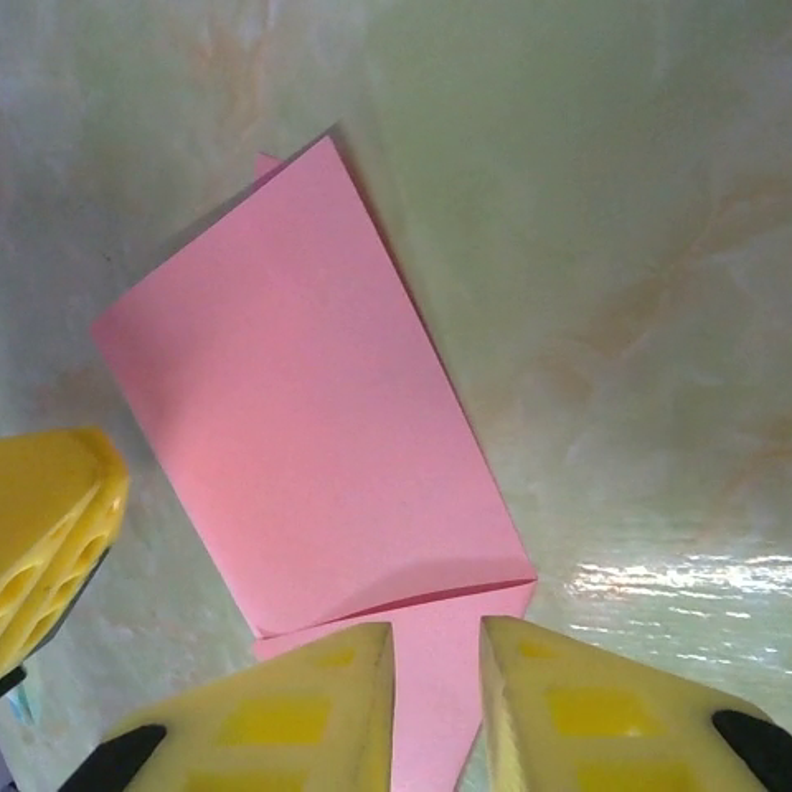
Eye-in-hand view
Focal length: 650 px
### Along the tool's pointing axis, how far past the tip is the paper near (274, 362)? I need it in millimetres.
82

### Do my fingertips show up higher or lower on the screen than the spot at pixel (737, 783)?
higher

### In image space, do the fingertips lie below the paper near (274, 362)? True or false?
true

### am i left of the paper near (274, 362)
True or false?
false

